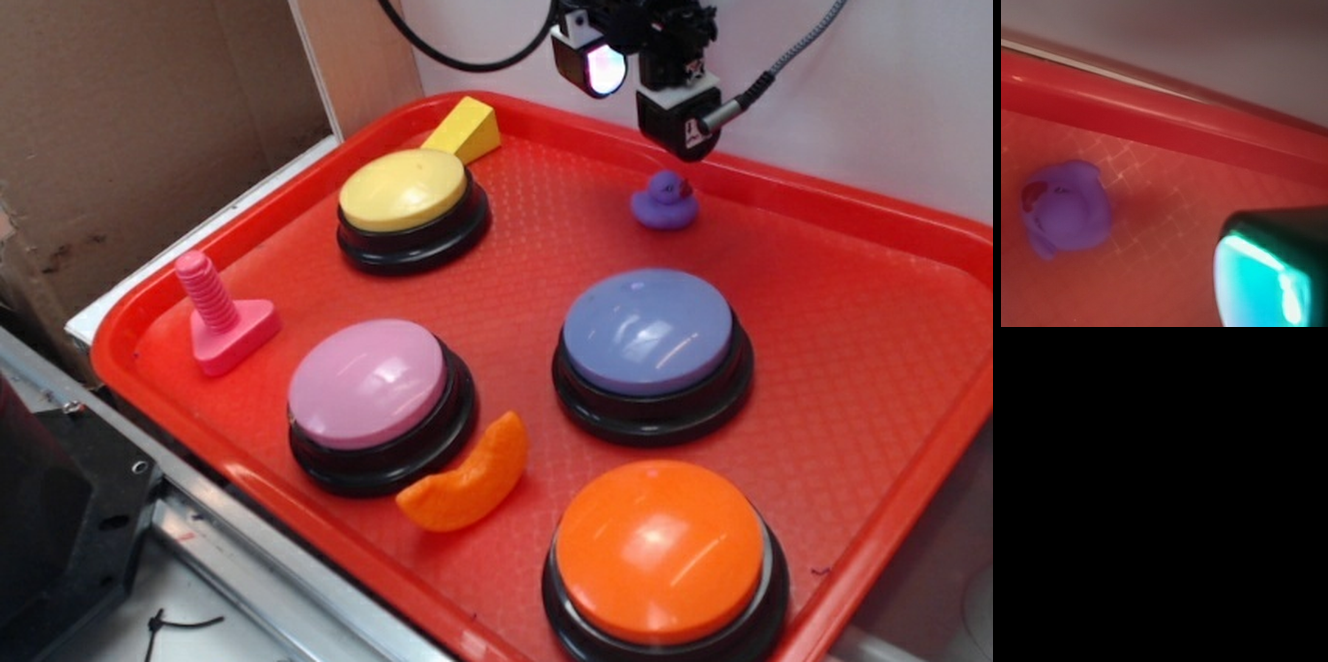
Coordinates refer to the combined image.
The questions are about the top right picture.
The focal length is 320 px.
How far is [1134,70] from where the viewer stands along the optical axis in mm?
156

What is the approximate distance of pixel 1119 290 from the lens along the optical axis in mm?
151

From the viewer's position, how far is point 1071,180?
0.146 metres

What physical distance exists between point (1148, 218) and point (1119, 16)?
10.0 centimetres

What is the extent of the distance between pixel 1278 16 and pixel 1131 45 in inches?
3.14

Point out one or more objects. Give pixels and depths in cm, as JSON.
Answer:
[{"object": "purple duck toy", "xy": [1065, 207], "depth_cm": 14.4}]

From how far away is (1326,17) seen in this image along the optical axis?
18.0 cm

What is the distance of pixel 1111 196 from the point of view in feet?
0.496

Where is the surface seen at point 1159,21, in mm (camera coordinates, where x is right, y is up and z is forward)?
(-2, 71, 158)

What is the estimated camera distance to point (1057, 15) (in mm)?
145

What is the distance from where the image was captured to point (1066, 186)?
145 millimetres

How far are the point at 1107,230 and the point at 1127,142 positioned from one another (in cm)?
4.3

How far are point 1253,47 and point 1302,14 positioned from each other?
35 mm

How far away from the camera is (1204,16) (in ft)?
0.536

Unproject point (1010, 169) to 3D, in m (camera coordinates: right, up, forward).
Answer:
(-0.071, -0.003, 0.139)
